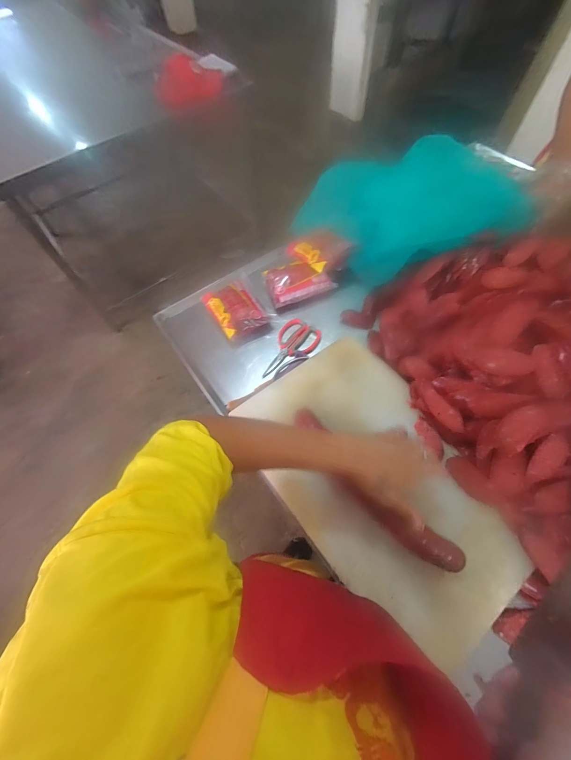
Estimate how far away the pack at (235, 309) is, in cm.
62.8
